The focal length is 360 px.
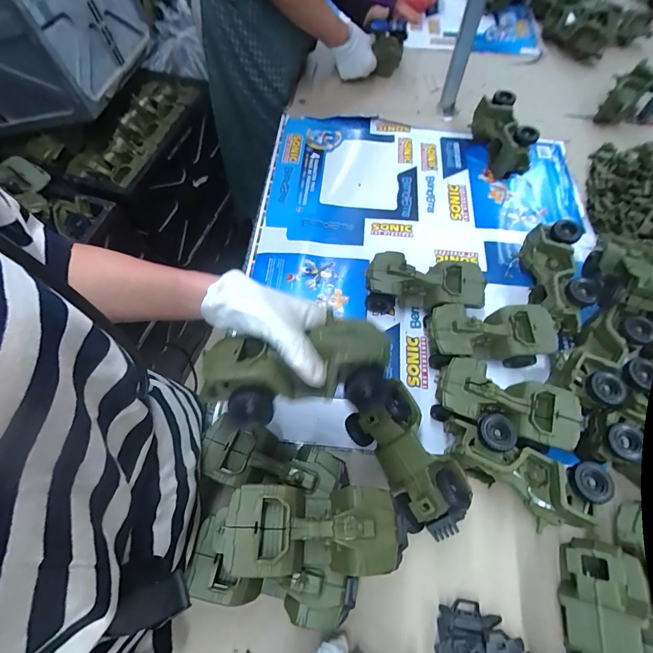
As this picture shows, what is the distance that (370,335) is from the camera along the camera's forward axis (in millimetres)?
341

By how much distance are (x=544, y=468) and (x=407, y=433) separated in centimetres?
17.2

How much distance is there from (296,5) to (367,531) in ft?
2.912

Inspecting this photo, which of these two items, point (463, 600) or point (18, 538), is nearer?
point (18, 538)

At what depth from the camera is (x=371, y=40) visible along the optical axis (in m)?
0.845

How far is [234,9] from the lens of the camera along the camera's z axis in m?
0.678

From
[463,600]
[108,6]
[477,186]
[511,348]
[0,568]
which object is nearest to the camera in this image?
[0,568]

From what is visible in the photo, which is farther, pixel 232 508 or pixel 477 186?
pixel 477 186

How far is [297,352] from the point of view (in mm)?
327

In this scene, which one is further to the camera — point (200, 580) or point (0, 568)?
point (200, 580)

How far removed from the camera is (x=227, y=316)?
0.345 meters

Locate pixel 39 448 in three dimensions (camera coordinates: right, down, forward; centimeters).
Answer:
(-15.4, 6.5, 19.1)

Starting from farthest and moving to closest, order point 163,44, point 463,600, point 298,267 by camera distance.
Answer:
point 163,44 → point 298,267 → point 463,600

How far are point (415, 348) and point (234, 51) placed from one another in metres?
0.717

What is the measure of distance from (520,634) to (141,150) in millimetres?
1105

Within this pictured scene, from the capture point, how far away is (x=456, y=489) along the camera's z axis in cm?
39.6

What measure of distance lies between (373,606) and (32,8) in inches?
41.76

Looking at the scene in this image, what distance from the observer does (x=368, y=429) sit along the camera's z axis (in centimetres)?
45.9

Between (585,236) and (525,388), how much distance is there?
36.6 centimetres

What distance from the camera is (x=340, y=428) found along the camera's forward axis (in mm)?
504

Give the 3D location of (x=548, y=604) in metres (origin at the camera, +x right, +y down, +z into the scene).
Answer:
(0.251, 0.316, 0.403)

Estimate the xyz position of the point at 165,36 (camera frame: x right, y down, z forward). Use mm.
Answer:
(-564, -1014, 1243)

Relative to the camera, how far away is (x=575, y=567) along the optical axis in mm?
393
